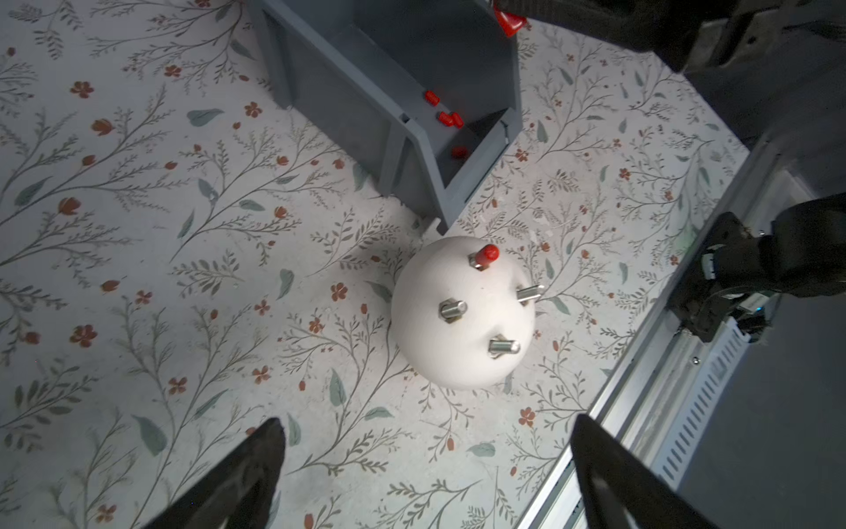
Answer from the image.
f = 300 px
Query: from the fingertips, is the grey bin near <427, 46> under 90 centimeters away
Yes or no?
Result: yes
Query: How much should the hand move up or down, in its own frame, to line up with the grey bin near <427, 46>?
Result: up 14.0 centimeters
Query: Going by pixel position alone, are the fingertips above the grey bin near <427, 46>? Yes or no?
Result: no
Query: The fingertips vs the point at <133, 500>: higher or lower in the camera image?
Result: higher
